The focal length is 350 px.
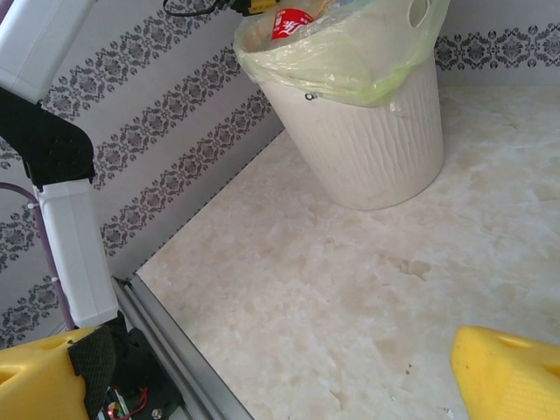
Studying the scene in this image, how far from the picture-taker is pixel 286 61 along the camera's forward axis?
1.284 feet

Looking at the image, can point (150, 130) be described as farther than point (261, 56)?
Yes

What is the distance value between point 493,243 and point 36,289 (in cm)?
82.3

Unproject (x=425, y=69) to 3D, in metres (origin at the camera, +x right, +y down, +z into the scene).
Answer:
(0.182, -0.181, 0.428)

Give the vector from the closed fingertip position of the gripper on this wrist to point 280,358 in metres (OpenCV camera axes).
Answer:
(0.000, 0.158, 0.366)

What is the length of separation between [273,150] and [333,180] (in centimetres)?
33.8

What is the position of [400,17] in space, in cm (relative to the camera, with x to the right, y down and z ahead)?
(12.6, -20.5, 35.7)

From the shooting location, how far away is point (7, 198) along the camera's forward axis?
62.6 cm

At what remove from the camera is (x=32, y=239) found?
0.669 meters

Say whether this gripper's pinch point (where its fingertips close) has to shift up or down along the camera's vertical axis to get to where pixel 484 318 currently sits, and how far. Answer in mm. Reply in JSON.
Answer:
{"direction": "down", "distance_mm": 81}

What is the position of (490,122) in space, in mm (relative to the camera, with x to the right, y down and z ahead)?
(359, -155, 583)

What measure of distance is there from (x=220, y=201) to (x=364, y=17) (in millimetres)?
534

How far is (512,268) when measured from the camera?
40.4 centimetres

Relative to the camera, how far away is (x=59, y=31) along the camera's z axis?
352 mm

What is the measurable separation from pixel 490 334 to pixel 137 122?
782 mm

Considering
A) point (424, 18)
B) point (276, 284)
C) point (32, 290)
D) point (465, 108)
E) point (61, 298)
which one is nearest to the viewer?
point (424, 18)

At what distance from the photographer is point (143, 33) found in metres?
0.698

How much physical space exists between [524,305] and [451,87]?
49.4cm

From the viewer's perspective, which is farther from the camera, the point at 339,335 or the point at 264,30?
the point at 264,30

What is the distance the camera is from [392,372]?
1.264 feet

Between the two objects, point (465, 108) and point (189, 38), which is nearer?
point (465, 108)

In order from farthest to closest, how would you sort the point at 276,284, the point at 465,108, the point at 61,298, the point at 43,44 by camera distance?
the point at 465,108
the point at 276,284
the point at 61,298
the point at 43,44

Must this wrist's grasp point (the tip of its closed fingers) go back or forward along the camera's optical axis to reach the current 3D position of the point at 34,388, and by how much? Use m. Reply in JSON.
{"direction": "back", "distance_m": 0.027}

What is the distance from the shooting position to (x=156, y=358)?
0.548 meters

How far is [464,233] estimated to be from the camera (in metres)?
0.464

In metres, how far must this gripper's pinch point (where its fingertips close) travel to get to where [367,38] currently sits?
0.357

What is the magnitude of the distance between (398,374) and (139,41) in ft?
2.455
